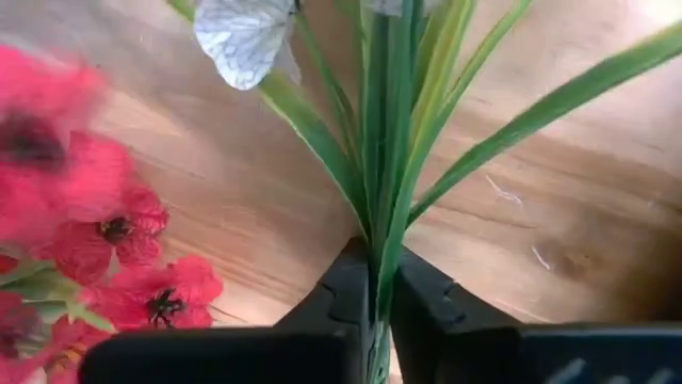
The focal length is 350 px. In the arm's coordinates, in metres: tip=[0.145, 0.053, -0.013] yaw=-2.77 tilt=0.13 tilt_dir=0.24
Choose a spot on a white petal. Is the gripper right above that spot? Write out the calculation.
White petal: pixel (245, 38)
Going straight down, the gripper lands at: (381, 246)
Error right in the picture ≈ -0.036 m
Error up in the picture ≈ 0.061 m
Picture right, in the arm's axes = (cos(yaw), sin(yaw)) = (cos(-2.77), sin(-2.77)) = (-0.932, -0.363)
Picture up, in the arm's axes = (-sin(yaw), cos(yaw)) = (0.363, -0.932)
Move = error right × picture right + error up × picture up = -0.036 × (-0.932, -0.363) + 0.061 × (0.363, -0.932) = (0.056, -0.044) m
Target = tip + move = (0.145, 0.053) + (0.056, -0.044) = (0.201, 0.009) m
Length of the move = √(0.056² + (-0.044)²) = 0.071 m
Lined up (within 0.02 m)? 0.071 ≥ 0.02, so no
